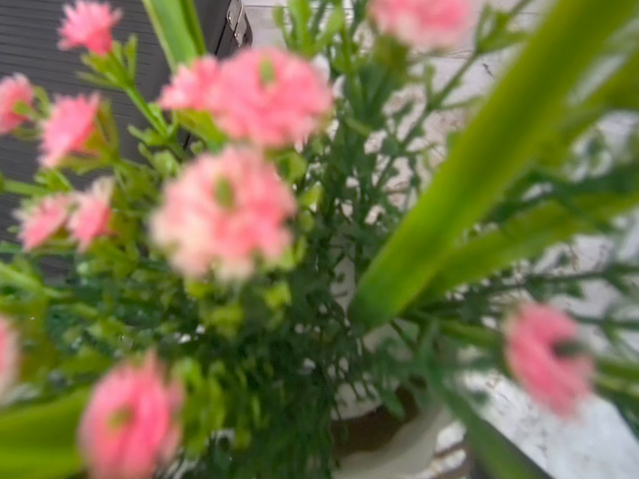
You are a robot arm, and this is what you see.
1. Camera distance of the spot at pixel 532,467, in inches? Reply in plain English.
The camera sees the spot at pixel 532,467 at a depth of 3.0 inches.
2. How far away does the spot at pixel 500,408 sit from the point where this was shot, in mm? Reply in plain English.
The spot at pixel 500,408 appears at a camera distance of 162 millimeters.
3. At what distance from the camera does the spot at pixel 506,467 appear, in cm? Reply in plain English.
The spot at pixel 506,467 is at a depth of 7.8 centimeters.
